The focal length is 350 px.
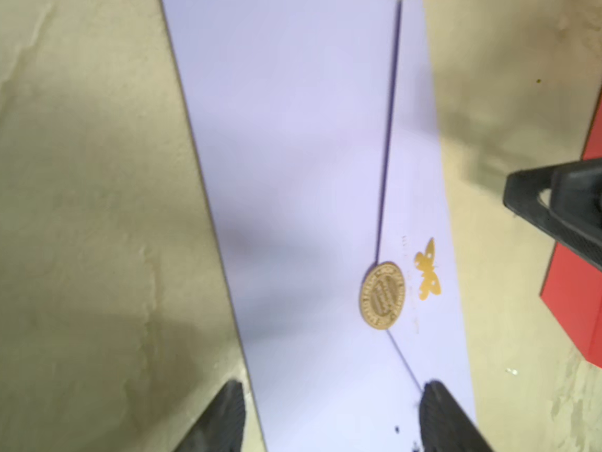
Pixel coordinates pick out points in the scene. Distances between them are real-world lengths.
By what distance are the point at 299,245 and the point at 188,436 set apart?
0.201ft

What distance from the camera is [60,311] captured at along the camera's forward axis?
0.297 feet

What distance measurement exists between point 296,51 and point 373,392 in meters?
0.13

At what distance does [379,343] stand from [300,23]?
118mm

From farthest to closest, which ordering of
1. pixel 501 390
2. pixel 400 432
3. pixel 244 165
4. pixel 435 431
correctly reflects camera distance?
pixel 501 390
pixel 400 432
pixel 244 165
pixel 435 431

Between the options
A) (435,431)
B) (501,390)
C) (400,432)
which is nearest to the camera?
(435,431)

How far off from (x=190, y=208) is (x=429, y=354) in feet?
0.41

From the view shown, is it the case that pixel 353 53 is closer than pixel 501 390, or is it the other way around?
pixel 353 53

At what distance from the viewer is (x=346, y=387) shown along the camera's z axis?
0.454 ft

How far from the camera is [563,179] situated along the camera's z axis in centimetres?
10.6

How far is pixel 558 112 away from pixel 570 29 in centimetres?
6.0

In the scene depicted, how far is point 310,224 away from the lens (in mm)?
123

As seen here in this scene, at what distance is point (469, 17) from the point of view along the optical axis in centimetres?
16.0

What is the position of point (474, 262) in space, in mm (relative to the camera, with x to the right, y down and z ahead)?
(92, 18, 178)

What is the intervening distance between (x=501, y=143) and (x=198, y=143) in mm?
165

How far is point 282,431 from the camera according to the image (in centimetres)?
12.5

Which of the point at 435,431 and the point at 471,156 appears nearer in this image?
the point at 435,431

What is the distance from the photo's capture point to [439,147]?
0.16 meters

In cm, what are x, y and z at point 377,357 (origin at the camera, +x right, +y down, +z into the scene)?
(3.2, 5.0, 14.6)

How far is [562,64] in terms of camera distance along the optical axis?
217 mm

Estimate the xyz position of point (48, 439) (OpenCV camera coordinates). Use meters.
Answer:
(-0.058, 0.046, 0.092)

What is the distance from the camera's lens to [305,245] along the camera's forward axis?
4.84 inches

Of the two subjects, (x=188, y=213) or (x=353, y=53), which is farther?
(x=353, y=53)
